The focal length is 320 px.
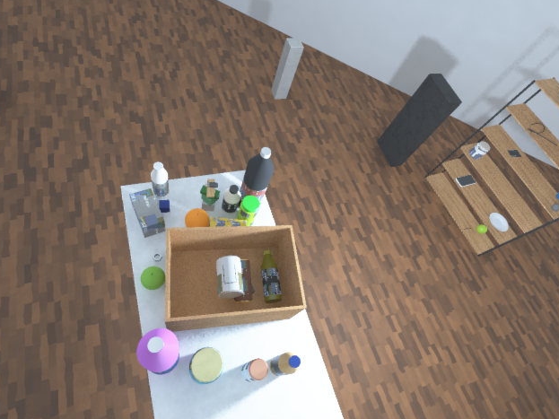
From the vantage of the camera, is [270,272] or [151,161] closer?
[270,272]

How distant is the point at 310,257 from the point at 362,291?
0.361 metres

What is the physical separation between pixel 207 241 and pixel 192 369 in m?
0.370

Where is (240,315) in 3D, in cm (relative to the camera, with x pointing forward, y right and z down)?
(86.9, -10.5, 28.7)

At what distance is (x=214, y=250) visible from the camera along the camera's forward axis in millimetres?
1099

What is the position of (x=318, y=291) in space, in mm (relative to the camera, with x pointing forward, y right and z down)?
(1807, 220, 460)

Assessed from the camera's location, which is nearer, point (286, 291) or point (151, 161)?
point (286, 291)

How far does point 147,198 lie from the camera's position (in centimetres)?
104.8

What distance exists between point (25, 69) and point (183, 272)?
1.943 m

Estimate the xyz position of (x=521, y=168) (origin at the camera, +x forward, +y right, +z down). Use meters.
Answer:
(1.920, 1.429, -0.242)

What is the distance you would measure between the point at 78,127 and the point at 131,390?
4.873ft

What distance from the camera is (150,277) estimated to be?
0.944m

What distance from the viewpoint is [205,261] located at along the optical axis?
3.521 ft

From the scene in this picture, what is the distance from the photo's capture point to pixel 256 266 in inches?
43.66

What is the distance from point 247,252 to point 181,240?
236 mm

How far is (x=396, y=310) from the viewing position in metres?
1.870

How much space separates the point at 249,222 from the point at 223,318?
0.357m

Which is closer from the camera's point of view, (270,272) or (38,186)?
(270,272)

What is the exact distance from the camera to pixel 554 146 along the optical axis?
178.6 centimetres

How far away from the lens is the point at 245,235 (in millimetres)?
1029

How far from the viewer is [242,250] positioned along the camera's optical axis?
1.125 m
